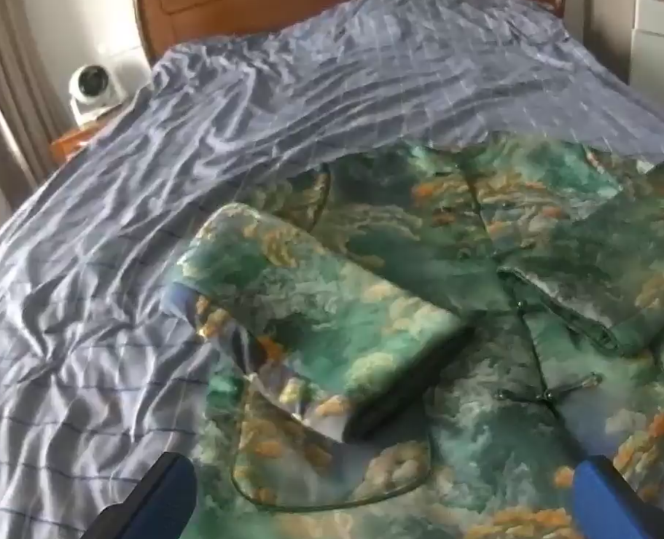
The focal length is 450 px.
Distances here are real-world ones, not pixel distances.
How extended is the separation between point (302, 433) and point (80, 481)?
0.218m

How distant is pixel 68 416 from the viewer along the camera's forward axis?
38.2 centimetres

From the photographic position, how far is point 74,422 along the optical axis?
1.237ft

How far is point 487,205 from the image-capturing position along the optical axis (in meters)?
0.517

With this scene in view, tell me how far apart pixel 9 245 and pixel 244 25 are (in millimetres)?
1395

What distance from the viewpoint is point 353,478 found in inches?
10.36

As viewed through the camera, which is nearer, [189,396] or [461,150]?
[189,396]

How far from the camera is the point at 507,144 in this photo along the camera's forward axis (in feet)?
2.005

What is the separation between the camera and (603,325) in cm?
28.9

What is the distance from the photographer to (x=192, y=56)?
1477mm

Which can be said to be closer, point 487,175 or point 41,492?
point 41,492

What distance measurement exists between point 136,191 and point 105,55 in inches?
66.42

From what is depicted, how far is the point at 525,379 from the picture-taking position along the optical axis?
11.68 inches

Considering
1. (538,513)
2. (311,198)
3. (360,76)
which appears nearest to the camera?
(538,513)

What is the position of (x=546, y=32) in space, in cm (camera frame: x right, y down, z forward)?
(66.5, -81.0, 121.9)

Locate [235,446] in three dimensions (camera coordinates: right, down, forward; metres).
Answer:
(-0.072, 0.123, 0.300)

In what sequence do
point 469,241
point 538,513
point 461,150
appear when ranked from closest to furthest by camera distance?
point 538,513
point 469,241
point 461,150

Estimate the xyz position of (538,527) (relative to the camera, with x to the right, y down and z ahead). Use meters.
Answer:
(0.119, 0.148, 0.210)

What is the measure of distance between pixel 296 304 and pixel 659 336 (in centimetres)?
30.9

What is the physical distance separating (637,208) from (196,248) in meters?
0.472

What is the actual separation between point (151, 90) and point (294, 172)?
1.004 meters

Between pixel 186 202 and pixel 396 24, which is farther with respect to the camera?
pixel 396 24

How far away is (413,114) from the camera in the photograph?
2.722 feet
